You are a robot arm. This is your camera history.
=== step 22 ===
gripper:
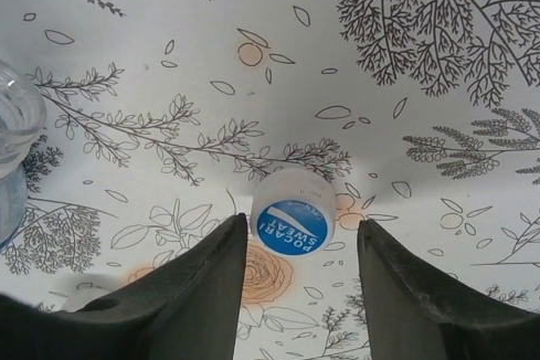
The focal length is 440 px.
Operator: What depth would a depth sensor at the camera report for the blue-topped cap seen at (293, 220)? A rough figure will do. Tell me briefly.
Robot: 145 mm, roughly.
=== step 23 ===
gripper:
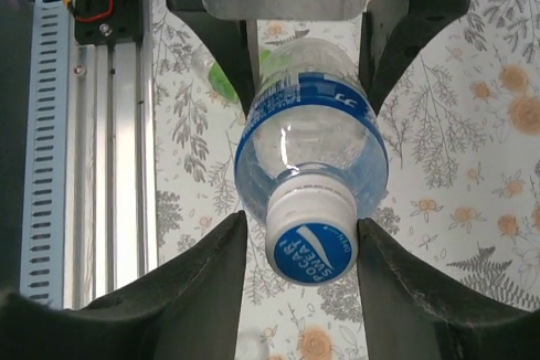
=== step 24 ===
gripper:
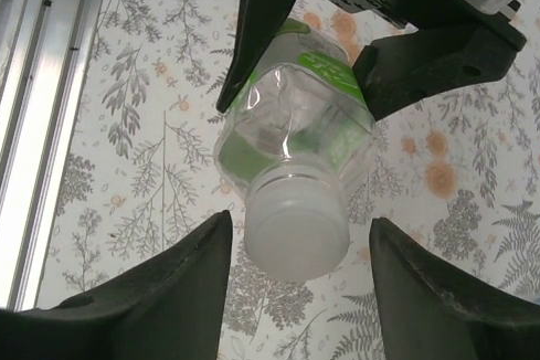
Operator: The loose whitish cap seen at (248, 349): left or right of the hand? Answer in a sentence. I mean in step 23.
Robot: For the loose whitish cap seen at (248, 349), it's left.
